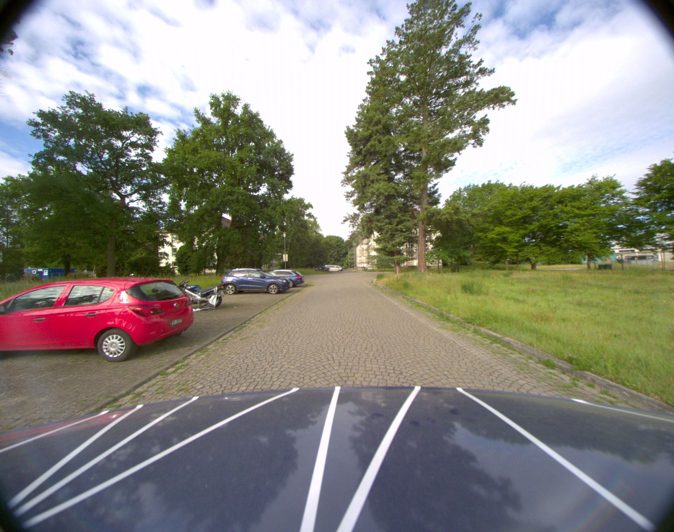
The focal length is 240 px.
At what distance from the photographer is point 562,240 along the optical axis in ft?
93.3

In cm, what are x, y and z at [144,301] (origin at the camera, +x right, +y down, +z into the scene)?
(-371, 64, 452)

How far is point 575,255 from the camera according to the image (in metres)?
56.8

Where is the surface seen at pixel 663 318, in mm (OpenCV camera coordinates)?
(8591, 1306, 6256)

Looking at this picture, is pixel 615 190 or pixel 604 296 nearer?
pixel 604 296

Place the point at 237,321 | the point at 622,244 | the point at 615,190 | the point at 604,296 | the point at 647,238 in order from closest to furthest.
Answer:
the point at 237,321, the point at 604,296, the point at 647,238, the point at 622,244, the point at 615,190

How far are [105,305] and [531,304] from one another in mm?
11858

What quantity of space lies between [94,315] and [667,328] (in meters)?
11.6

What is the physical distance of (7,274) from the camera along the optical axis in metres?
31.2

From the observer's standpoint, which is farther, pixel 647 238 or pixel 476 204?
pixel 476 204

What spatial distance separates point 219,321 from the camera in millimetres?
7872

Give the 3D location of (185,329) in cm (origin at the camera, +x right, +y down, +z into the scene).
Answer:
(-341, 135, 528)

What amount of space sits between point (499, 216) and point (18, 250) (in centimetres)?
6464

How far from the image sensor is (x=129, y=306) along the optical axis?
4.30 meters

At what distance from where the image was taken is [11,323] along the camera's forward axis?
4118 mm

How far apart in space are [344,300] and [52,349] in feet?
30.7

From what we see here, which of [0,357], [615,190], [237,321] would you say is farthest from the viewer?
[615,190]

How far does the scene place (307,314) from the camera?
8.39 meters

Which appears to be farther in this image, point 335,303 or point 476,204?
point 476,204

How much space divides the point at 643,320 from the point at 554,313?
1.55 metres

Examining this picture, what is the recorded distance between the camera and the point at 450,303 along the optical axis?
8.98m

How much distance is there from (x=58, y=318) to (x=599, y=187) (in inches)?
1505

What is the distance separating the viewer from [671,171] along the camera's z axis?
61.4ft
